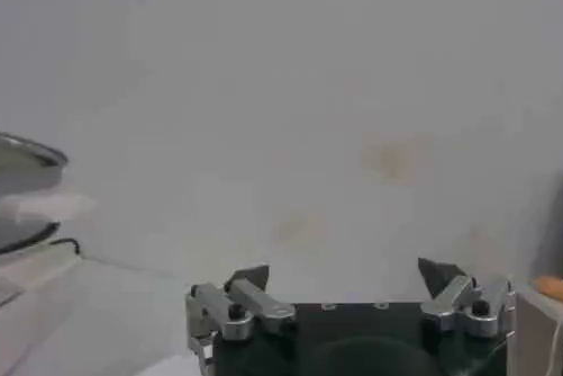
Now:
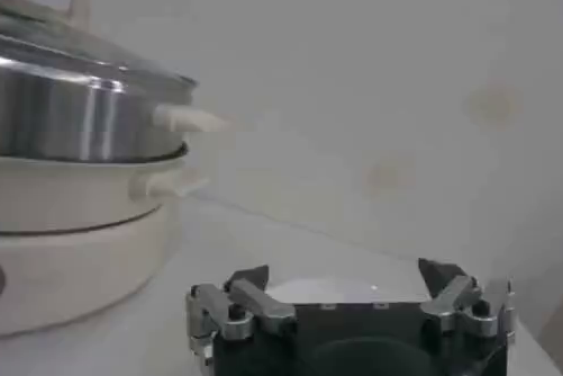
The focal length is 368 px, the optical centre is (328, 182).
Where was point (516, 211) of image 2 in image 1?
[415, 257]
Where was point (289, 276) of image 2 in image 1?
[180, 346]
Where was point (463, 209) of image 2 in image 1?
[366, 259]
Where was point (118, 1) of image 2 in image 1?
[5, 63]
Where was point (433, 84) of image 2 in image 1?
[330, 143]
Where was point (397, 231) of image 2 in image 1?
[304, 284]
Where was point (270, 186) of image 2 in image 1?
[174, 246]
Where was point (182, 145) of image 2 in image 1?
[45, 228]
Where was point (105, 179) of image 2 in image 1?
out of view
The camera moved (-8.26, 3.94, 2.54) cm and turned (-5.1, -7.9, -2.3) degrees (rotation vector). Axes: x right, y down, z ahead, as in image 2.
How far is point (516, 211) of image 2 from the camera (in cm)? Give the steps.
Same point in image 1: (415, 257)
Lens distortion: small
Without the rotation = (415, 257) rotated by (5.1, 7.9, 2.3) degrees = (466, 230)
Shift in x = 466 - 516 = -50 px
Pixels from centre = 466 - 328 = 138 px
Depth = (focal length * move right - pixels from centre * move ahead) / shift = (368 * (-8.26) - 138 * 2.54) / (-50) = (-3039.68 - 350.52) / (-50) = -3390.2 / (-50) = 67.8 cm
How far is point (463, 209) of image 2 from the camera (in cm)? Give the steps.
Same point in image 1: (366, 259)
Lens distortion: small
Without the rotation = (366, 259) rotated by (5.1, 7.9, 2.3) degrees = (415, 229)
Shift in x = 415 - 463 = -48 px
Pixels from centre = 415 - 328 = 87 px
Depth = (focal length * move right - pixels from centre * move ahead) / shift = (368 * (-8.26) - 87 * 2.54) / (-48) = (-3039.68 - 220.98) / (-48) = -3260.66 / (-48) = 67.9 cm
